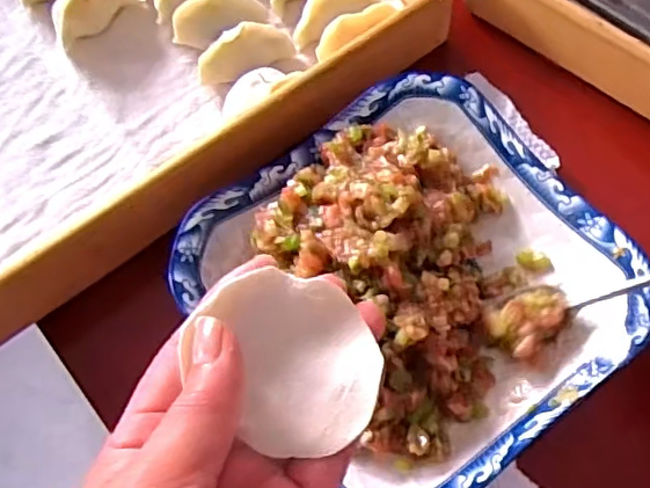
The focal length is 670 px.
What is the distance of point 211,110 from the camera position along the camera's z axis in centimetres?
39.3

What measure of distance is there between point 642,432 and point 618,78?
0.189 metres

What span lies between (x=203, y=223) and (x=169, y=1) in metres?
0.158

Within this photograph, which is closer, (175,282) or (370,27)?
(175,282)

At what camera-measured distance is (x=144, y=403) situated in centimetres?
22.5

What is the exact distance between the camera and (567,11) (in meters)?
0.351

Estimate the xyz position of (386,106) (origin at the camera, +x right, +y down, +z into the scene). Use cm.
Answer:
(3.2, -7.3, 35.0)

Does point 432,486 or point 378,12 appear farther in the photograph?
point 378,12

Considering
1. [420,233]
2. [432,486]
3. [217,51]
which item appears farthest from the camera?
[217,51]

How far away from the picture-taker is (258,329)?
238 millimetres

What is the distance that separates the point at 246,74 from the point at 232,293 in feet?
0.587

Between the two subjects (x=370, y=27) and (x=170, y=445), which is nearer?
(x=170, y=445)

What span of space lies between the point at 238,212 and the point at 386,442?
5.31 inches

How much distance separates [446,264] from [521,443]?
0.285ft

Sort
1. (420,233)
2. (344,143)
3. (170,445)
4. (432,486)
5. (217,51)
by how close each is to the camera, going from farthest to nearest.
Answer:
(217,51), (344,143), (420,233), (432,486), (170,445)

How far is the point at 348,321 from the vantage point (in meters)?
0.246

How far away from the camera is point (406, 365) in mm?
299

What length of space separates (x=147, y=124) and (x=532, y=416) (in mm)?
263

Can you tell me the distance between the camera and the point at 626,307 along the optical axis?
0.974 ft

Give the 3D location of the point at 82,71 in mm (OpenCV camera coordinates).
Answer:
(-145, -104, 410)

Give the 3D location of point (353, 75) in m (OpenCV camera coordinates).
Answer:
(0.016, -0.093, 0.370)

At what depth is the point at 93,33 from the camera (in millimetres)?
418

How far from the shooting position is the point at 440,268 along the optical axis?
31.7cm
